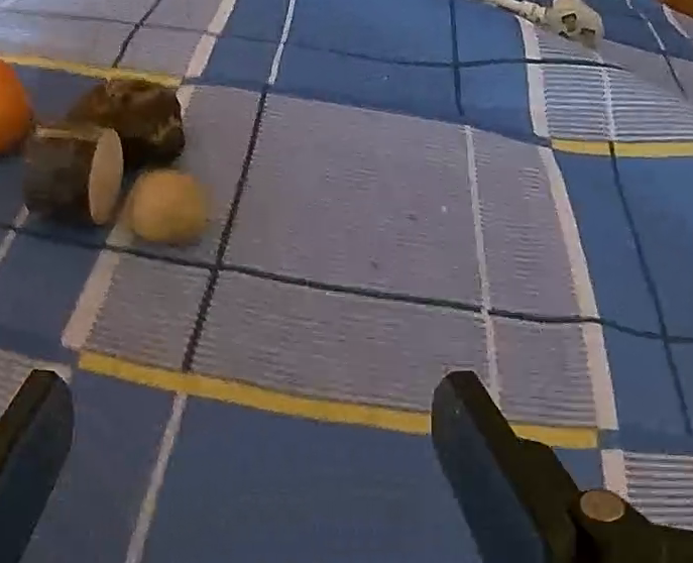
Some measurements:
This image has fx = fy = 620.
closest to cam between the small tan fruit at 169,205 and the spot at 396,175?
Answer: The small tan fruit at 169,205
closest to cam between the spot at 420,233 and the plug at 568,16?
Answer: The spot at 420,233
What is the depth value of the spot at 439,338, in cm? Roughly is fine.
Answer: 20 cm
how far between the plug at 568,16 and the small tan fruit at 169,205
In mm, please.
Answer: 281 mm
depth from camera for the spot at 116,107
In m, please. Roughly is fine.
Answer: 0.22 m
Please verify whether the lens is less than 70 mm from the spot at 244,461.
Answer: Nope
